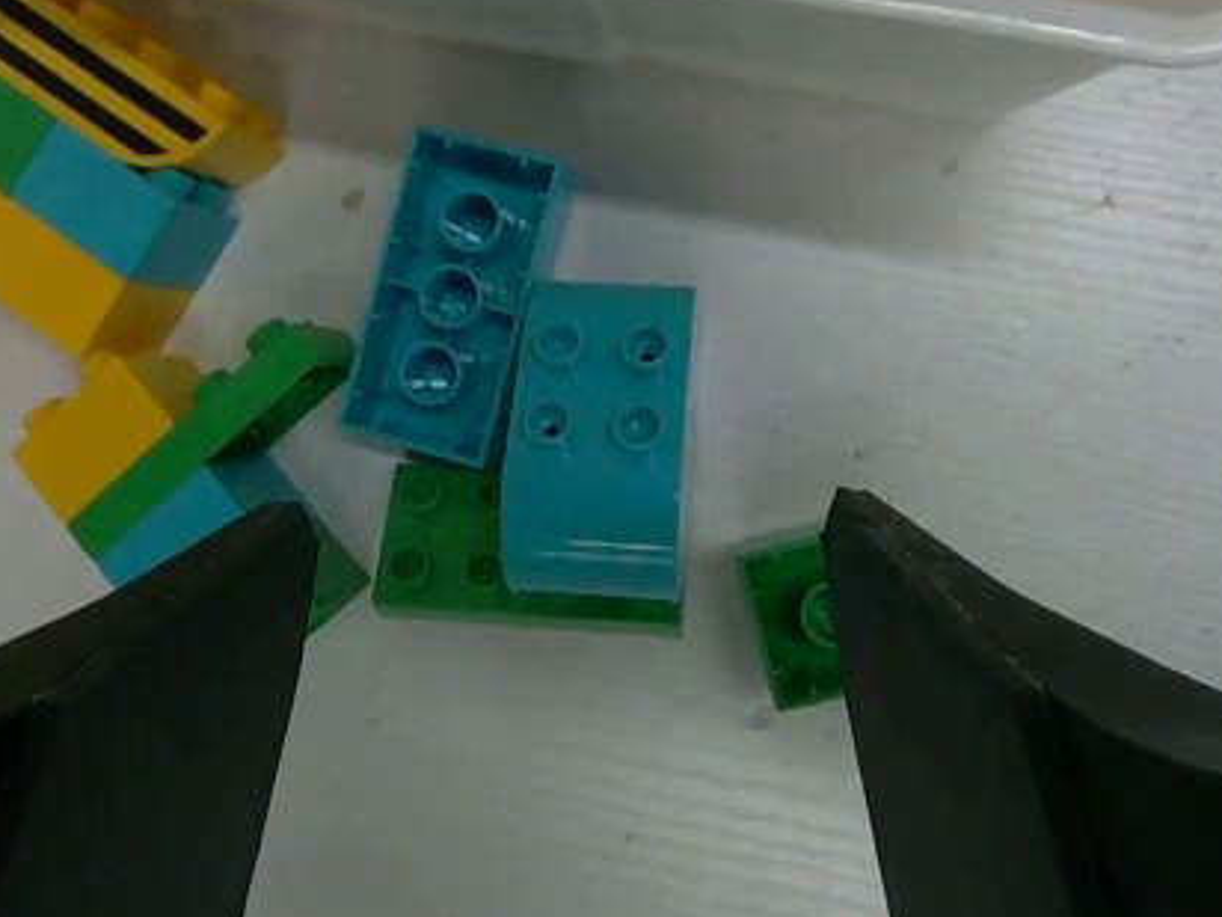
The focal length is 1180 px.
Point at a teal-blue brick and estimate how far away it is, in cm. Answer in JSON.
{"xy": [158, 227], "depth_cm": 23.6}
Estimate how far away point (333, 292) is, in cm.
26.4
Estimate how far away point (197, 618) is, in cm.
10.9
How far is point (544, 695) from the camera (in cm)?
25.9
